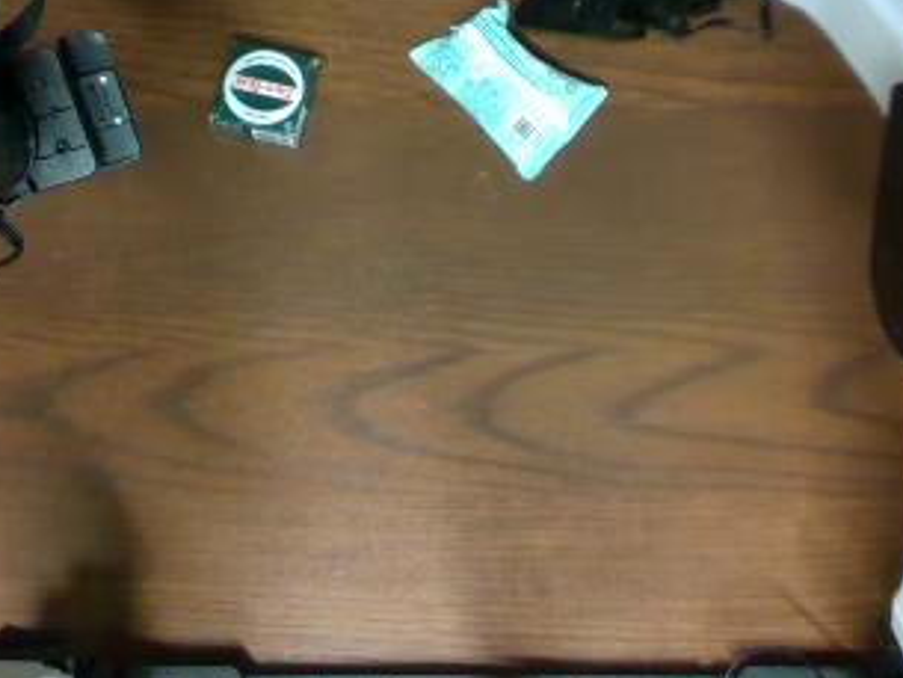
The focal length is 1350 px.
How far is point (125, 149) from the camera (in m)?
0.66
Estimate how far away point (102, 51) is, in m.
0.65
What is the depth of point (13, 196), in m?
0.64
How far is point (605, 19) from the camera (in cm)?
82.8
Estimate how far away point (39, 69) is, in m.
0.63
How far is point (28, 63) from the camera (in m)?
0.63
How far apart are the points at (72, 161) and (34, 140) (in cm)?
2.1
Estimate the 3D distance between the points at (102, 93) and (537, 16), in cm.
35.2
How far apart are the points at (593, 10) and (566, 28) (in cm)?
5.3
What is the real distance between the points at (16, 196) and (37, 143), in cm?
2.8
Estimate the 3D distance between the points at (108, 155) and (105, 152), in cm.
0.2
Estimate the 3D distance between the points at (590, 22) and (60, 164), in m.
0.35
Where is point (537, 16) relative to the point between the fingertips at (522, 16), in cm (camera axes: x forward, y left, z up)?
-1.5, -0.9, -0.2
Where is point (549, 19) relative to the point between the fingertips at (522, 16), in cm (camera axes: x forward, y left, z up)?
-2.3, -1.6, -0.5
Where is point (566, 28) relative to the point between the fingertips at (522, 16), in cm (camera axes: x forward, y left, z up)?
-3.7, -2.6, -1.2
